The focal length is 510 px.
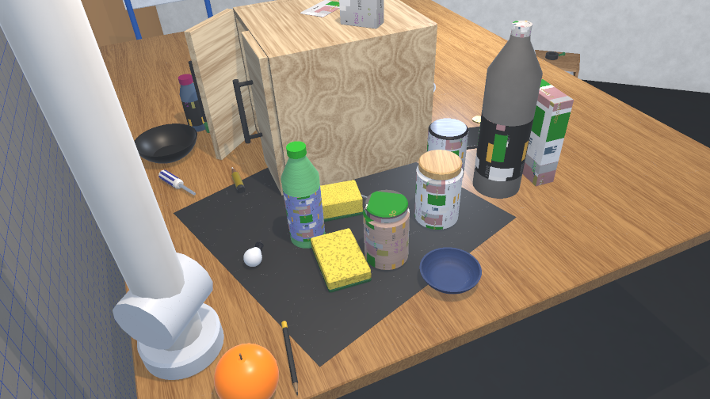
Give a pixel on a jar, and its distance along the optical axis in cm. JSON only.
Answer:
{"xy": [386, 229], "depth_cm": 75.2}

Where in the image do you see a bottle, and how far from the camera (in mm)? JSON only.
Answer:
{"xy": [190, 102], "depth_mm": 1134}

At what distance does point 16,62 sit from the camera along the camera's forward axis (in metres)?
1.178

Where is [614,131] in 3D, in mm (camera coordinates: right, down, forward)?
(567, -148, 1106)

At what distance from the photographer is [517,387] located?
1556mm

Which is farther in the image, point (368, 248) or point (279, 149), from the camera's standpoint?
point (279, 149)

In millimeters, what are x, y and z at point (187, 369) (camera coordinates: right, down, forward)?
(-219, 222, 662)

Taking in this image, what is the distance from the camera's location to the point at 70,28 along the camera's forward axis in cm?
41.9

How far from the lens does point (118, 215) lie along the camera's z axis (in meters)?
0.524

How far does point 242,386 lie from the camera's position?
1.947ft

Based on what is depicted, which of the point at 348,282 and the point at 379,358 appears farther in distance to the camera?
the point at 348,282

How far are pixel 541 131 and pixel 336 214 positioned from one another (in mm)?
397

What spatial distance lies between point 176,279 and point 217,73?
20.53 inches

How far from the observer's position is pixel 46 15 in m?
0.402

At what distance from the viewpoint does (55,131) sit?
46.6 centimetres

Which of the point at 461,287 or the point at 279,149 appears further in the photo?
the point at 279,149

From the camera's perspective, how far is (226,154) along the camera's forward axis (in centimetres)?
108.8

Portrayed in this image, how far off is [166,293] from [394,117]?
1.754 ft

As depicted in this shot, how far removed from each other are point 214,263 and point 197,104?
1.505 feet
